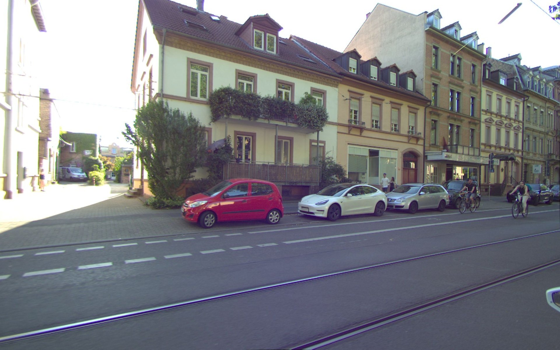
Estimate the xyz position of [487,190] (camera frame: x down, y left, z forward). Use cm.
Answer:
(145, -2305, 3220)

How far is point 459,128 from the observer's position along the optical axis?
2932 cm

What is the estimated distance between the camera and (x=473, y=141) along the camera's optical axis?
3105 centimetres

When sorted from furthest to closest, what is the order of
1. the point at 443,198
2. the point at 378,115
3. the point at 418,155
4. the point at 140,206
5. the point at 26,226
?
the point at 418,155 → the point at 378,115 → the point at 443,198 → the point at 140,206 → the point at 26,226

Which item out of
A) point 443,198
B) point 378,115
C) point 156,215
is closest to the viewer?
point 156,215

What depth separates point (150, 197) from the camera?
13.0 metres

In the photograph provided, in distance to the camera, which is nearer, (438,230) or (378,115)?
(438,230)

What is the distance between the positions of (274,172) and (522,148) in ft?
127

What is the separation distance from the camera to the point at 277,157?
704 inches

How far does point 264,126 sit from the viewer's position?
17.2 m

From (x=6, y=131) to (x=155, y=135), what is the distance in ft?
29.8

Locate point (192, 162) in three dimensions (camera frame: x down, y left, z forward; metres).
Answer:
(-0.74, 4.52, 14.57)

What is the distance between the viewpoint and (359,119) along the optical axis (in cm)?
2144

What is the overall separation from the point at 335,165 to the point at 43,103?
31.4m

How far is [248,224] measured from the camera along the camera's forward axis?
9706mm

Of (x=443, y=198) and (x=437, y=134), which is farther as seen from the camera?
(x=437, y=134)

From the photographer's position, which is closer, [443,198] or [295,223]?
[295,223]

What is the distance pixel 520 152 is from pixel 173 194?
143ft

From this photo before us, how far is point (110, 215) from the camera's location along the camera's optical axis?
32.2 feet

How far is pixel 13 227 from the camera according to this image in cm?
793

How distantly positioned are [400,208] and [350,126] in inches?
299

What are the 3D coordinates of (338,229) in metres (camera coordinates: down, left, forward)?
(1.55, -1.75, 8.90)

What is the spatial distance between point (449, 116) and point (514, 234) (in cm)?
2360
